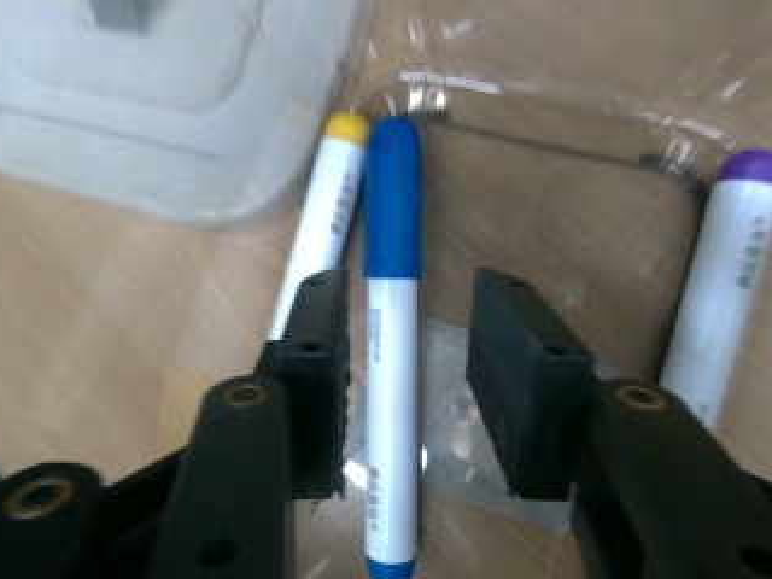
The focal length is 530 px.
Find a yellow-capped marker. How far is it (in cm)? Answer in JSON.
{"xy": [324, 218], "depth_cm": 15.8}
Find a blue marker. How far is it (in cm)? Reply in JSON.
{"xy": [392, 351], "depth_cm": 15.3}
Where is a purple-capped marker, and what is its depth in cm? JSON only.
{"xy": [734, 273], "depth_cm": 13.1}
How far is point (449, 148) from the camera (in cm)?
16.6
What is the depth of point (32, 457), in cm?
20.1
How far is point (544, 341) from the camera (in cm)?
7.7
